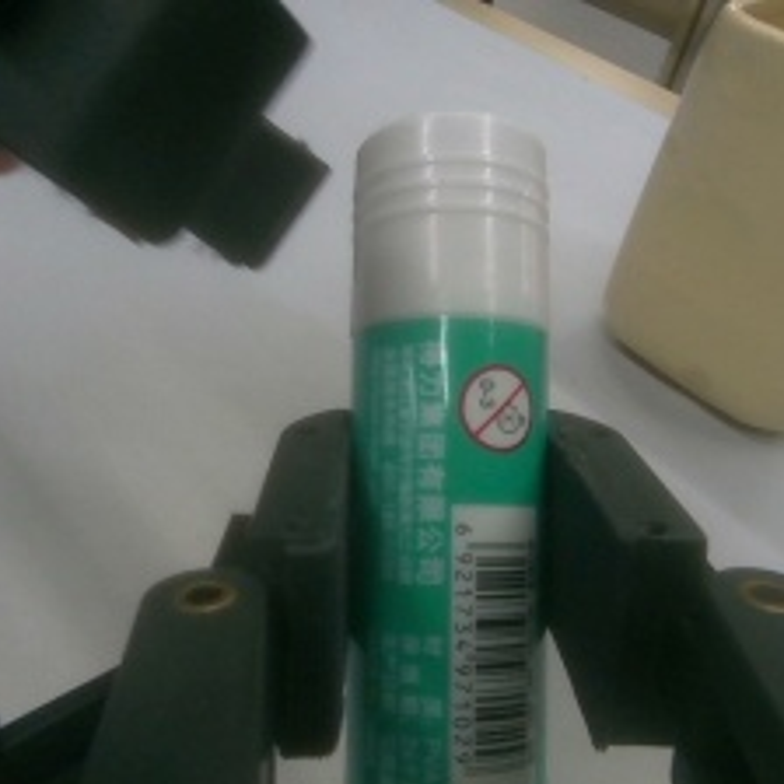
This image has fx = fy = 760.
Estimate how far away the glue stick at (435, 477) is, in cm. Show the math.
Physical size ≈ 1.9 cm
Opposite edges: (357, 477), (539, 478)
Size in pixels = √((539 − 357)² + (478 − 477)²) = 182 px
Depth = focal length × physical size / size in pixels = 760 × 1.9 / 182 = 7.9 cm
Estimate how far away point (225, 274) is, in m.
0.28
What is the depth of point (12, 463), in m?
0.21
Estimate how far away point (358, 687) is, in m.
0.08
